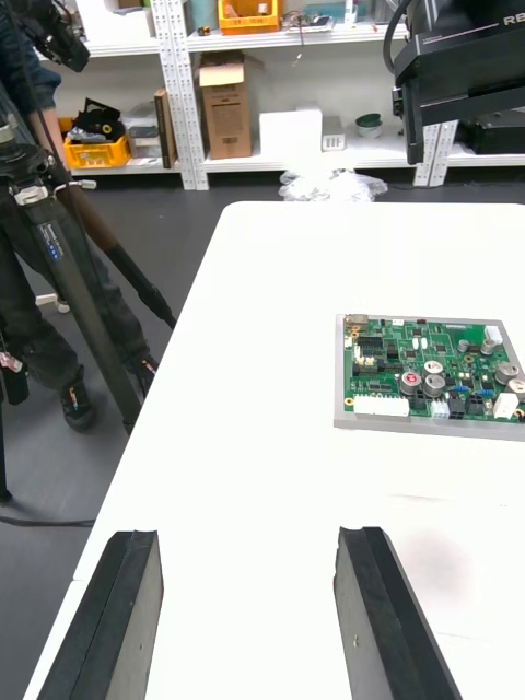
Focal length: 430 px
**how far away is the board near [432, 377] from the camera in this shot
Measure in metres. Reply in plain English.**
Looks like 0.430m.

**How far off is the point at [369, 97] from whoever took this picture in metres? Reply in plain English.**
It's roughly 2.670m from the lens.

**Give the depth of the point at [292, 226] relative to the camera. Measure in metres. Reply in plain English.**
Depth: 0.990m.

